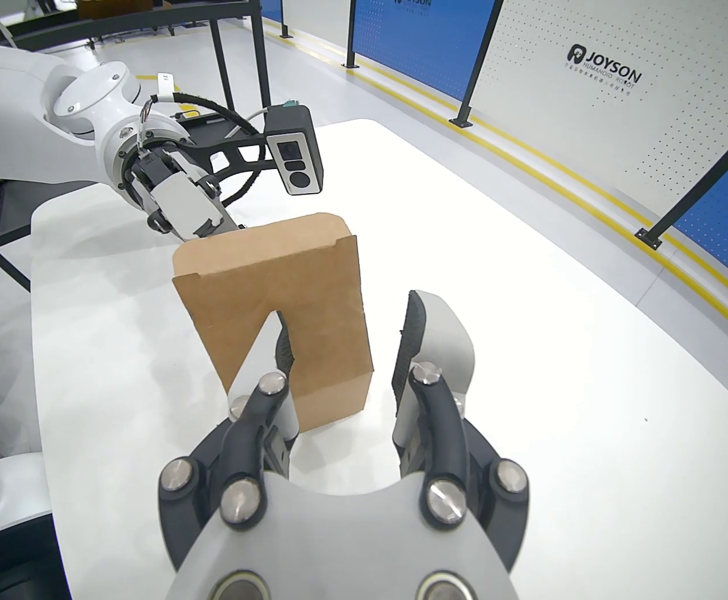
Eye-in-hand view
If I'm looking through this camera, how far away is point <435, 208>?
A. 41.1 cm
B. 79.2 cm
A
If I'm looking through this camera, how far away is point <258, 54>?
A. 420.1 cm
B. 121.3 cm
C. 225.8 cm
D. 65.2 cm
D
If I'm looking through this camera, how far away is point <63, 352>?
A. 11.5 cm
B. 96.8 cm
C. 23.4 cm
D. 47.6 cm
C
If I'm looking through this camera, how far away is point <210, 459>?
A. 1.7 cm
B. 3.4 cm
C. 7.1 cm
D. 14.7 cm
C
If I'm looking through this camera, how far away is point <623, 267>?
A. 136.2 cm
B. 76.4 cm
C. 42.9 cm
A
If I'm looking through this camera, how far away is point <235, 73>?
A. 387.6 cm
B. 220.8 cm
B
